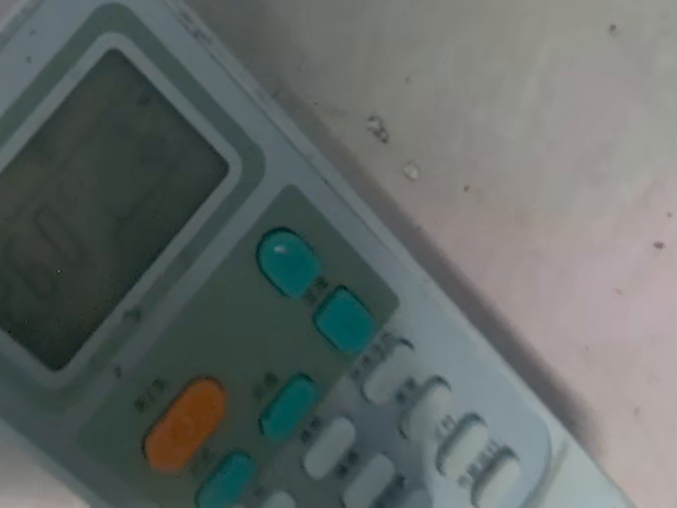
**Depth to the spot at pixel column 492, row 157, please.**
12.6cm.

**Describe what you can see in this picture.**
A pale remote control lies at an angle across the left and bottom of the view, with a display, teal buttons, an orange button and several pale buttons. It rests on a light, slightly pinkish surface dotted with small specks and crumbs. The picture is dim and a little blurry.

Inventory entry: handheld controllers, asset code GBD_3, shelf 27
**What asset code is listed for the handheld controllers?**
The asset code listed is GBD_3.

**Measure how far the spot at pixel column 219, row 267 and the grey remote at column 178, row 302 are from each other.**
0.7cm.

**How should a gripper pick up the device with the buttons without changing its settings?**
Grip it by its side edges and avoid pressing on the buttons or the screen.

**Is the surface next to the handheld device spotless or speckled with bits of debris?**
It is speckled with small bits of debris.

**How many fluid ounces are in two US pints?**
There are 32 US fluid ounces in two US pints.

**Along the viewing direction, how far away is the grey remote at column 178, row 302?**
9.4cm.

